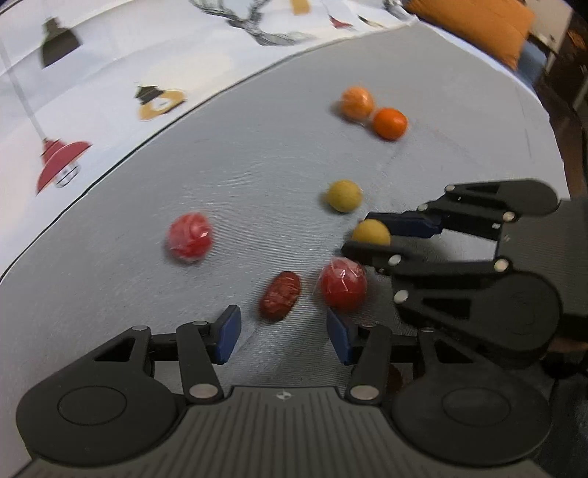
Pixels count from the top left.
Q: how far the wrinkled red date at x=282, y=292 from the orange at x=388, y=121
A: 20.8 cm
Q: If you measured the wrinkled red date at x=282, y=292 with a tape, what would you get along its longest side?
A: 3.3 cm
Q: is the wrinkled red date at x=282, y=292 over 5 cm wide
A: No
